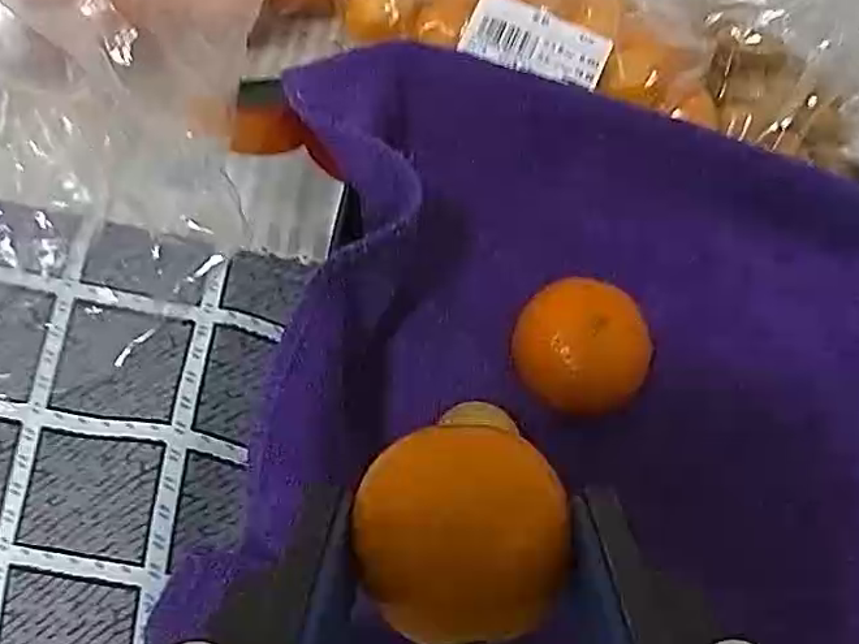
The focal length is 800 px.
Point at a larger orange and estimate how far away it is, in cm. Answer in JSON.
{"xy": [462, 509], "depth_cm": 10.6}
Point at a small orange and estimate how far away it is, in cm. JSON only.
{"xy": [578, 345], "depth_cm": 22.2}
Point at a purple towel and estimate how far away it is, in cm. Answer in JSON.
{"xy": [795, 462], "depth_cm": 25.5}
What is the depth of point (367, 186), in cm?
22.4
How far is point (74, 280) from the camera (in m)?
0.215
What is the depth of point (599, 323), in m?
0.225
